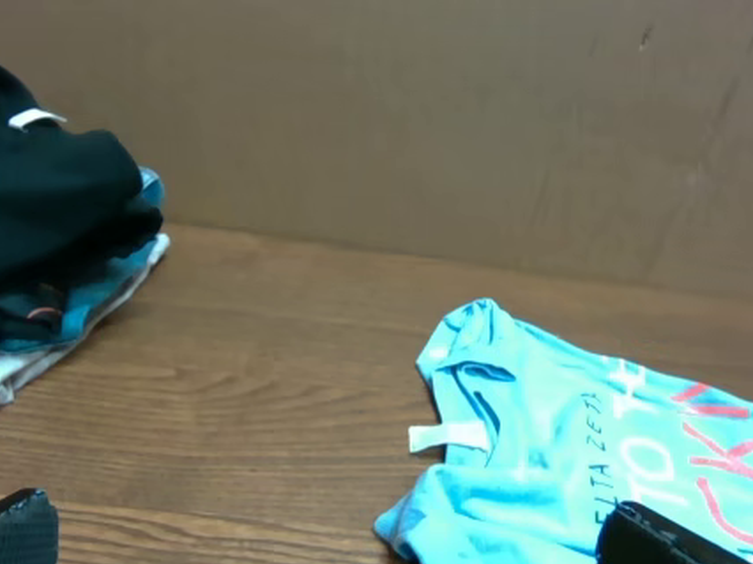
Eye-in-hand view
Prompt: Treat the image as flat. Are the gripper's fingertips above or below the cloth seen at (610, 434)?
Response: below

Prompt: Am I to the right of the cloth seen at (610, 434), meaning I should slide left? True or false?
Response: false

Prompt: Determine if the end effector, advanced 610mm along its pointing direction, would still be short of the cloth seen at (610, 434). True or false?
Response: false

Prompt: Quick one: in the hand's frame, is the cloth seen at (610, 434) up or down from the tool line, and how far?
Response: down by 173mm

